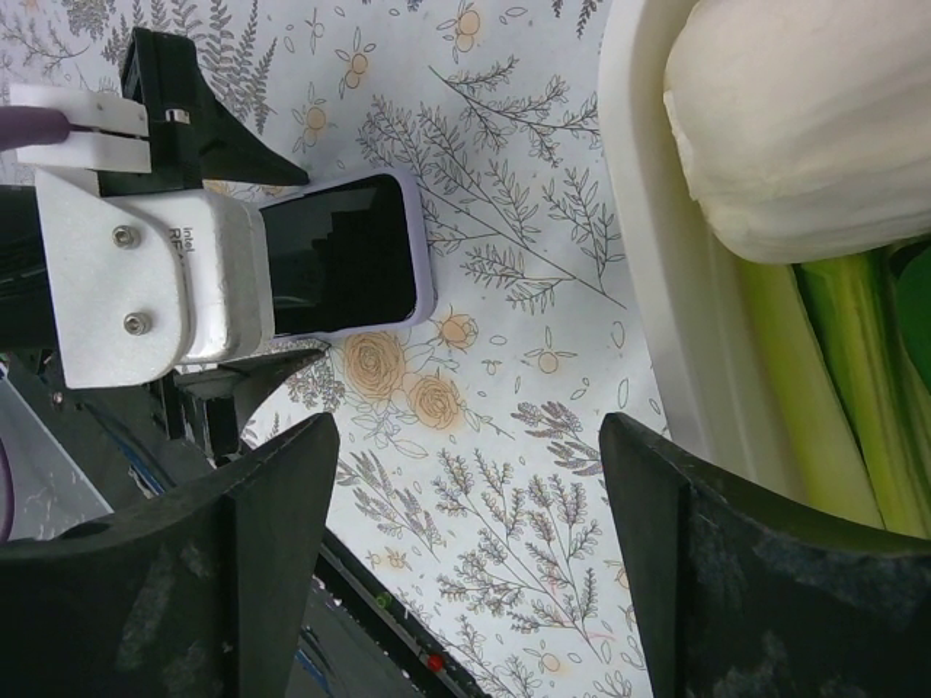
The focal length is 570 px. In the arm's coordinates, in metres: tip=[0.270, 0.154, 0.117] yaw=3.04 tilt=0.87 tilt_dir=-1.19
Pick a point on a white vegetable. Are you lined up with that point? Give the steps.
White vegetable: at (815, 118)
Spot straight below the gripper: (588, 373)
Gap right in the image ~ 0.075 m
Gap up in the image ~ 0.070 m
Image right, in the arm's axes = (cos(yaw), sin(yaw)) = (cos(3.04), sin(3.04)) = (-0.995, 0.101)
Image up, in the arm's axes = (-sin(yaw), cos(yaw)) = (-0.101, -0.995)
Move = gap right * image right + gap up * image up = 0.075 * (-0.995, 0.101) + 0.070 * (-0.101, -0.995) = (-0.082, -0.062) m
Target = tip + move = (0.270, 0.154) + (-0.082, -0.062) = (0.188, 0.092) m
Distance to move = sqrt((-0.082)**2 + (-0.062)**2) = 0.103 m
Lined up (within 0.02 m)? 0.103 >= 0.02, so no
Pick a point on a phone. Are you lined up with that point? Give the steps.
Phone: at (349, 255)
Spot straight below the gripper: (588, 373)
Gap right in the image ~ -0.117 m
Gap up in the image ~ 0.052 m
Image right, in the arm's axes = (cos(yaw), sin(yaw)) = (cos(3.04), sin(3.04)) = (-0.995, 0.101)
Image up, in the arm's axes = (-sin(yaw), cos(yaw)) = (-0.101, -0.995)
Move = gap right * image right + gap up * image up = -0.117 * (-0.995, 0.101) + 0.052 * (-0.101, -0.995) = (0.111, -0.064) m
Target = tip + move = (0.270, 0.154) + (0.111, -0.064) = (0.381, 0.090) m
Distance to move = sqrt(0.111**2 + (-0.064)**2) = 0.128 m
Lined up (within 0.02 m)? 0.128 >= 0.02, so no
